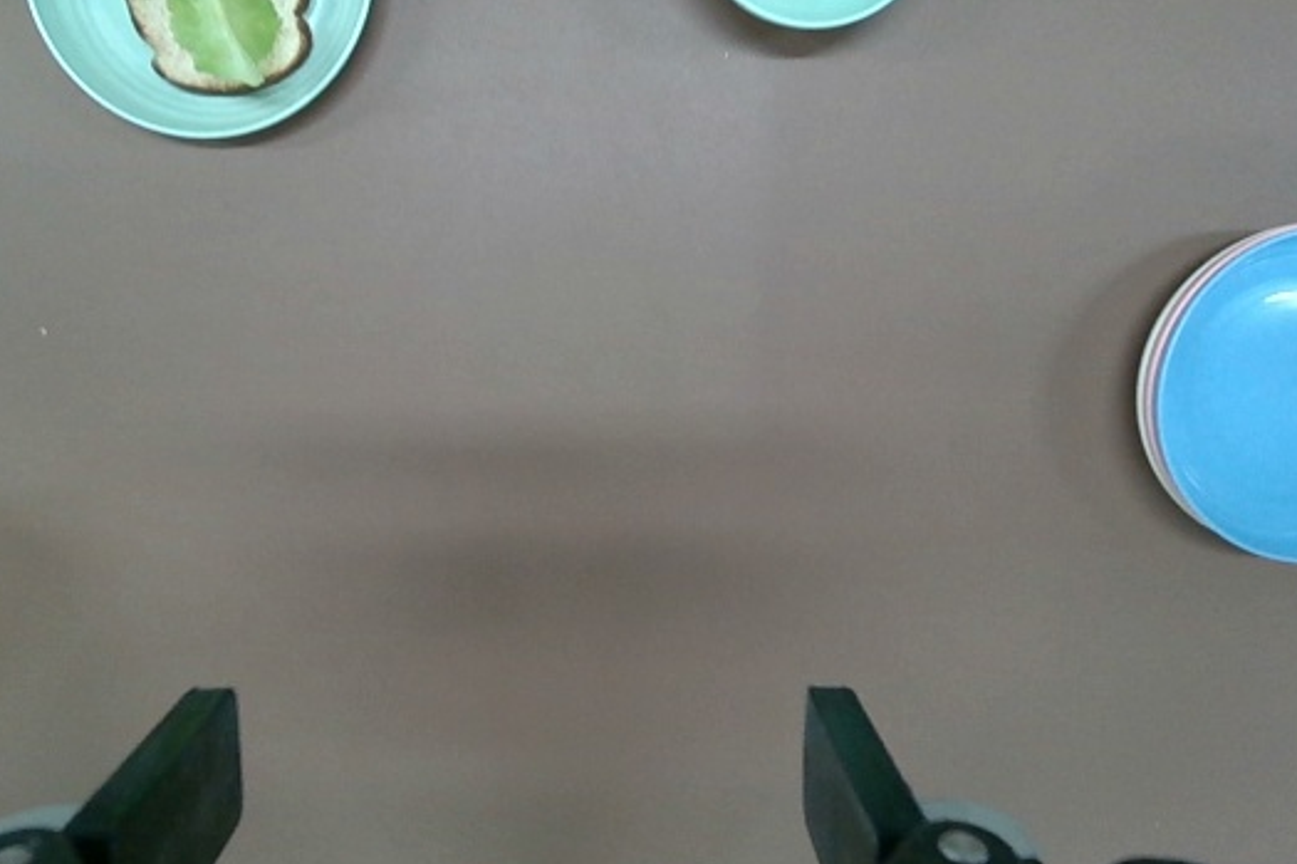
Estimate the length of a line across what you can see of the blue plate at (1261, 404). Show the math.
Physical size: about 18.4 cm
Edges: (1262, 243), (1262, 553)
Size in pixels = 553 - 243 = 310 px
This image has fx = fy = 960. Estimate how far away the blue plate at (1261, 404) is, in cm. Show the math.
Distance from the camera = focal length * physical size / size in pixels = 960 * 18.4 / 310 = 57.0 cm
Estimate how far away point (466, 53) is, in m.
0.560
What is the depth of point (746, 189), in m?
0.569
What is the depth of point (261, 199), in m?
0.571
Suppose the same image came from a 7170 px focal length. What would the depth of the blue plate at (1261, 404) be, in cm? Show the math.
Distance from the camera = focal length * physical size / size in pixels = 7170 * 18.4 / 310 = 425.6 cm
